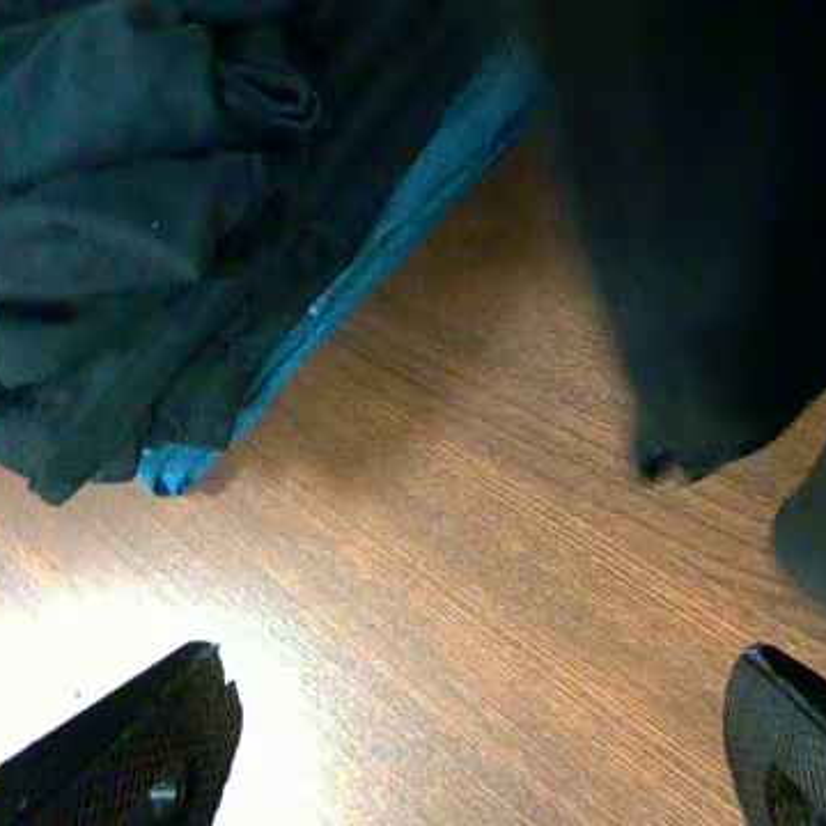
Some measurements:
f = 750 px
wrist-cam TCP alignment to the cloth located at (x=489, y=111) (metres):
right 0.005, up 0.054
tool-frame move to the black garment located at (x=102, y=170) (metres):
left 0.127, up 0.041, forward 0.188
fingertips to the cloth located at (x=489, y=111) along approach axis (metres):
0.308
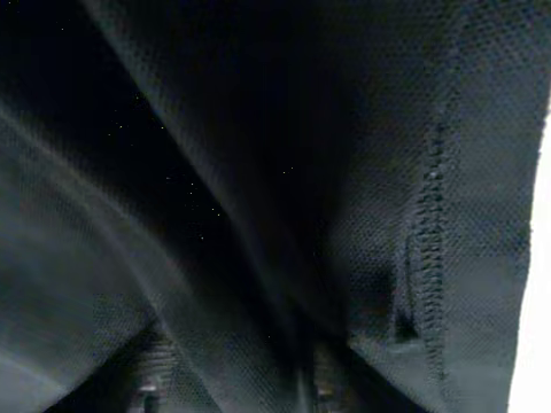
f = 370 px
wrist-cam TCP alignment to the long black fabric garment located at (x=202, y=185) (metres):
left 0.007, up 0.043
